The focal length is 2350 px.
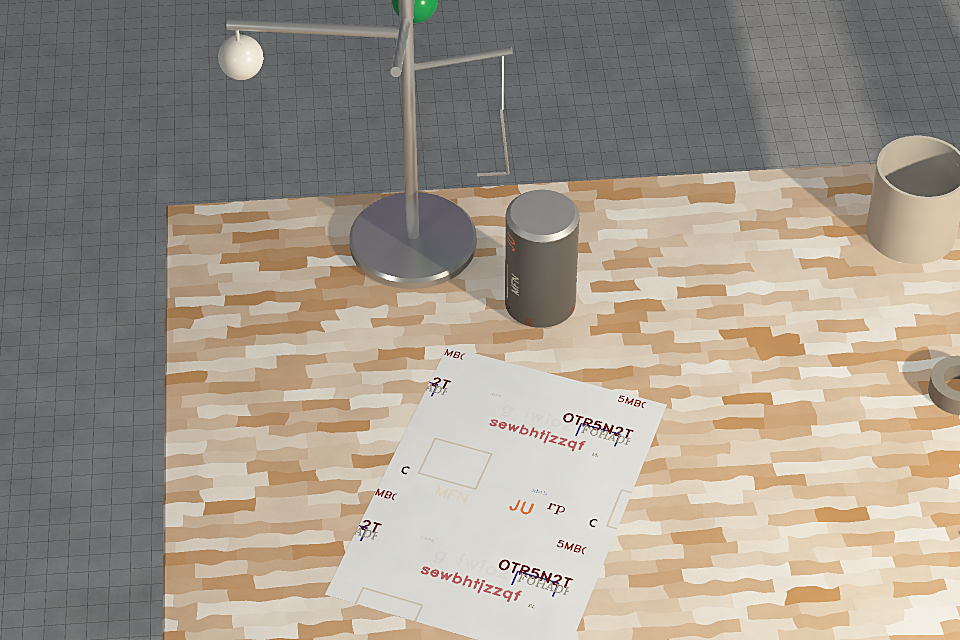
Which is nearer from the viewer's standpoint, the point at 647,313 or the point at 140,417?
the point at 647,313

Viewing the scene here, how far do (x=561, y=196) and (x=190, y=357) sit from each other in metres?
0.37

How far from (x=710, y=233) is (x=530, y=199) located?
0.23 m

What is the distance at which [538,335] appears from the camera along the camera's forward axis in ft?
7.12

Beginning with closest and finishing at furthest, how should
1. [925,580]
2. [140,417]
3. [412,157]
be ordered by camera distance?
[925,580], [412,157], [140,417]

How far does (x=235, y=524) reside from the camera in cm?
202.2

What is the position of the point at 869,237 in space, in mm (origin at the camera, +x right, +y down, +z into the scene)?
(372, -79, 2249)

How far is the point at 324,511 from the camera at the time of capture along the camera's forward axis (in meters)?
2.03

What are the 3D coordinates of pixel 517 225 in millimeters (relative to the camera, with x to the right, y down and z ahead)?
(33, -84, 2094)

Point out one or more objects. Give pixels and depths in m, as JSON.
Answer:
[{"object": "can", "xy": [541, 258], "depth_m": 2.102}]

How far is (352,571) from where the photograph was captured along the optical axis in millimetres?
1988

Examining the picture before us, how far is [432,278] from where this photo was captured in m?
2.20

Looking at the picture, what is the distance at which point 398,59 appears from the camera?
6.300 ft

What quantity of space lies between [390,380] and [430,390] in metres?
0.04

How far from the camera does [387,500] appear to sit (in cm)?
203.9

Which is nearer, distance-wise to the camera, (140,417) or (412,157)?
(412,157)

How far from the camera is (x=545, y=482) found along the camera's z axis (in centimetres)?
205.2

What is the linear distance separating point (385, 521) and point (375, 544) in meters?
0.03
